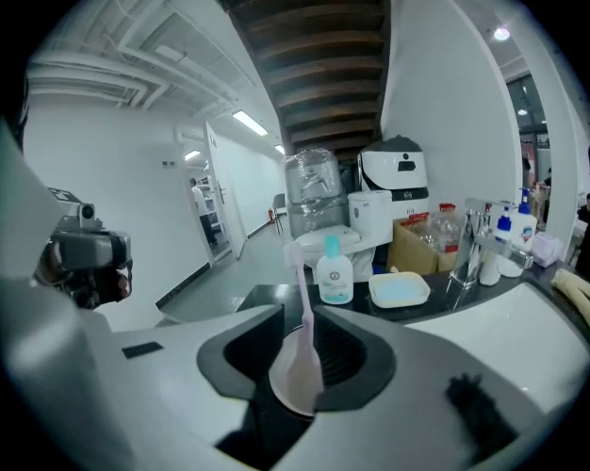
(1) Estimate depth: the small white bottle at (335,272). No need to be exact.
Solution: Approximately 22 centimetres.
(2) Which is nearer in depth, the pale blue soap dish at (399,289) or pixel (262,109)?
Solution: The pale blue soap dish at (399,289), by the look of it.
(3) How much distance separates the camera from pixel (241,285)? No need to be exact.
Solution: Roughly 139 centimetres from the viewpoint.
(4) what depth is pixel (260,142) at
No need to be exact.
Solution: I'd say 347 centimetres.
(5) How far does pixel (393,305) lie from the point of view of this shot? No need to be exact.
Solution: Depth: 20 centimetres.
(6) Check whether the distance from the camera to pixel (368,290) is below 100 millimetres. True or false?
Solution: False
